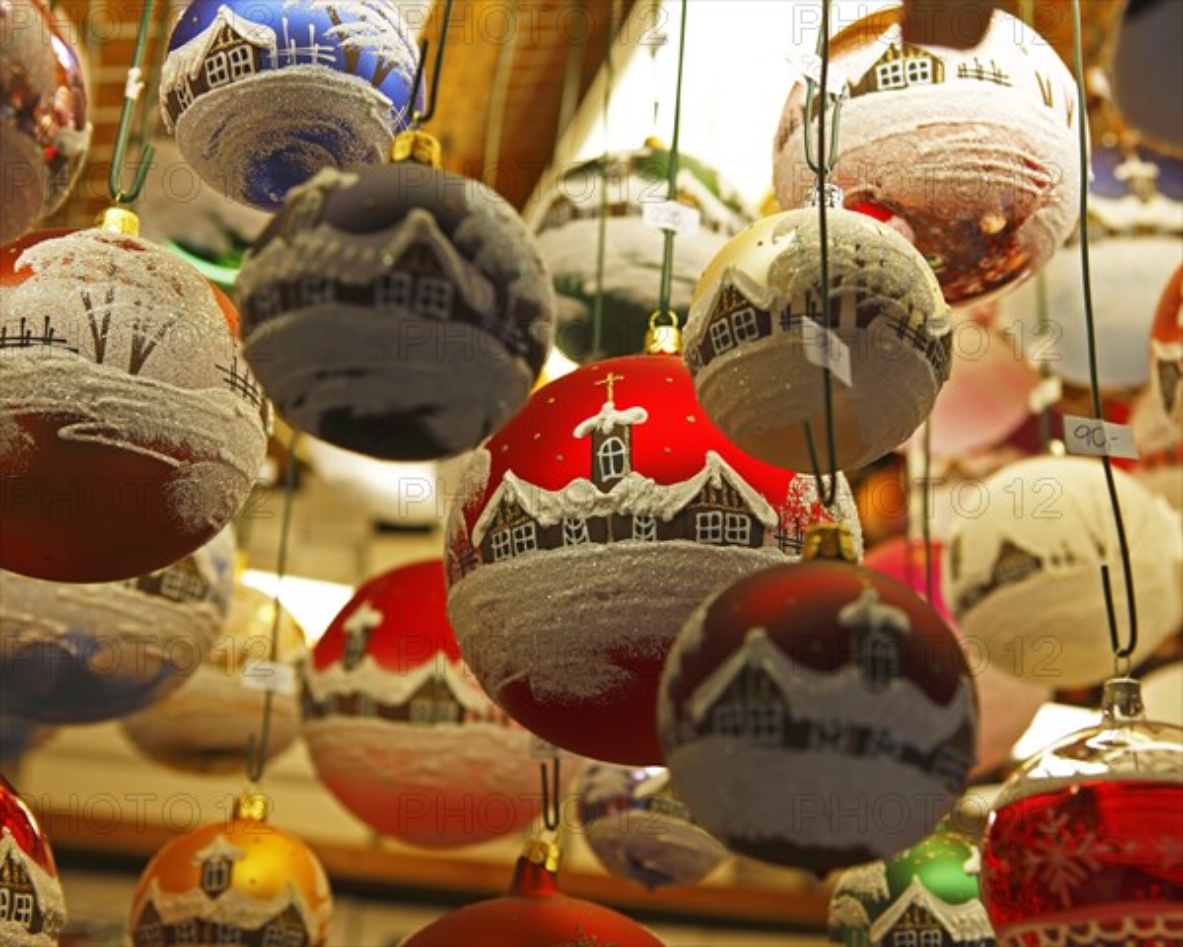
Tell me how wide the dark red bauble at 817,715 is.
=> 6.7cm.
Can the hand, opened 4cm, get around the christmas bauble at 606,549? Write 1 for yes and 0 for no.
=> 0
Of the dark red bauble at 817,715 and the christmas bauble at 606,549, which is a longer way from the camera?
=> The christmas bauble.
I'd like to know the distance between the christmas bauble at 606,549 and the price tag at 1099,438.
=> 12.8cm.
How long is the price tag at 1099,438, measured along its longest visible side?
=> 1.8cm.
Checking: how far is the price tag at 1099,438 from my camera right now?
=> 73.2cm.
